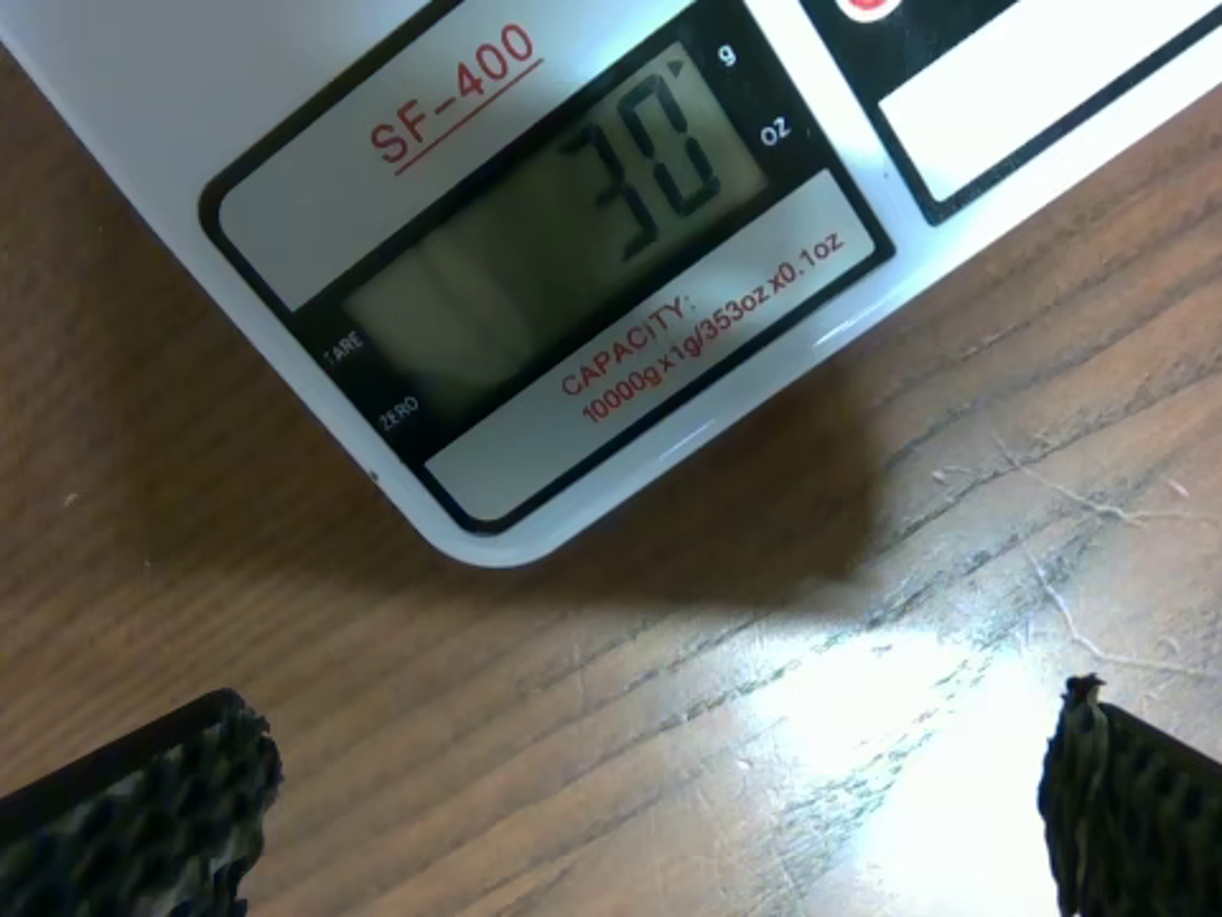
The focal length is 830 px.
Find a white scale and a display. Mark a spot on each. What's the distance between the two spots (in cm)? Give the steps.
White scale: at (543, 215), depth ≈ 10.2 cm
Display: at (645, 174), depth ≈ 10.1 cm
Gap in the image plane ≈ 1.3 cm
Depth gap = 10.2 - 10.1 = 0.1 cm
Straight-line distance = √(gap in the image plane² + depth gap²) = √(1.3² + 0.1²) = 1.3 cm
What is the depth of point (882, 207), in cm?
10.4
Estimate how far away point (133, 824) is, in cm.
7.6
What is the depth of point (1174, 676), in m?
0.134
